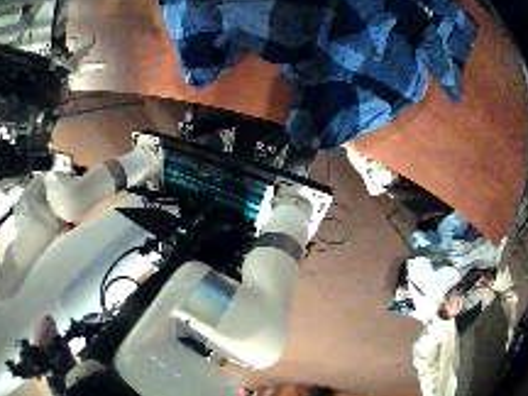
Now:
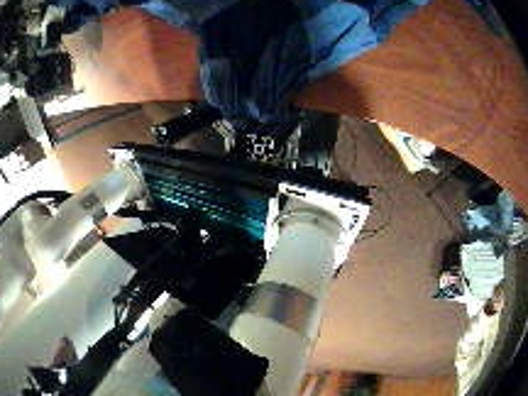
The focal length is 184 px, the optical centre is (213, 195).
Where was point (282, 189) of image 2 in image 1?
[277, 180]
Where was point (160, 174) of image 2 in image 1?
[177, 160]
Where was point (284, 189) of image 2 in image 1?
[279, 180]
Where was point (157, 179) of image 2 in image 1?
[173, 164]
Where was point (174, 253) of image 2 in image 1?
[188, 221]
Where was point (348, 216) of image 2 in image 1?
[317, 202]
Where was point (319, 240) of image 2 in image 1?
[298, 214]
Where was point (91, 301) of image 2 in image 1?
[74, 276]
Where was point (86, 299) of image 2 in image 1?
[69, 273]
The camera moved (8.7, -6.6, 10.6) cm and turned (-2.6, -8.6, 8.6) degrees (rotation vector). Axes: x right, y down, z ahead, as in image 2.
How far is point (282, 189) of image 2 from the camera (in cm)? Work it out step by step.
In image 1: (277, 180)
Lens distortion: small
With the camera's turn undone = (277, 180) rotated by (2.6, 8.6, -8.6) degrees = (306, 158)
Parallax in y = 158 - 189 = -31 px
Pixels from centre = 158 - 195 = -37 px
Depth = (focal length * move down - pixels from centre * move ahead) / parallax = (184 * (-6.6) - (-37) * 10.6) / (-31) = (-1214.4 - (-392.2)) / (-31) = -822.2 / (-31) = 26.5 cm
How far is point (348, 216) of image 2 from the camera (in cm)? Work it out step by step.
In image 1: (317, 202)
Lens distortion: too large to triangulate
Depth by eye ~ 21.2 cm
